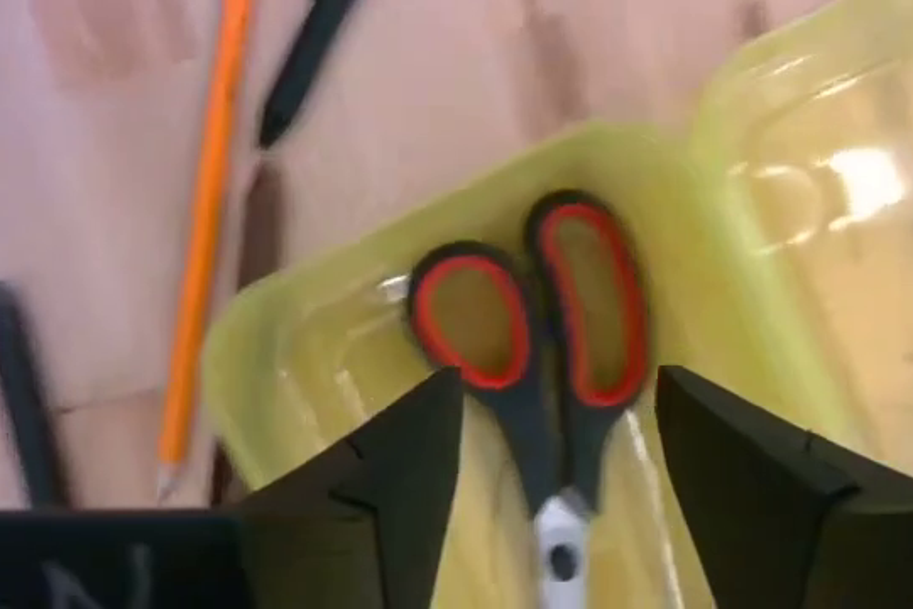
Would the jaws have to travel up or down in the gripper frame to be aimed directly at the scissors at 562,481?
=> Down
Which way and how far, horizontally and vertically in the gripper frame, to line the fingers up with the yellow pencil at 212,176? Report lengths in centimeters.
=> Left by 10.7 cm, up by 3.3 cm
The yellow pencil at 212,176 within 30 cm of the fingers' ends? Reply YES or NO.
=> YES
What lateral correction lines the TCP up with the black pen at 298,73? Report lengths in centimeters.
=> Left by 8.0 cm
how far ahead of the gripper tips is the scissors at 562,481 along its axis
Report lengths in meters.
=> 0.050 m
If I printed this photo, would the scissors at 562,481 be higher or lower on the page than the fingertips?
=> Lower
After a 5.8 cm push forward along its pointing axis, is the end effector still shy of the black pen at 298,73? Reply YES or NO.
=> YES
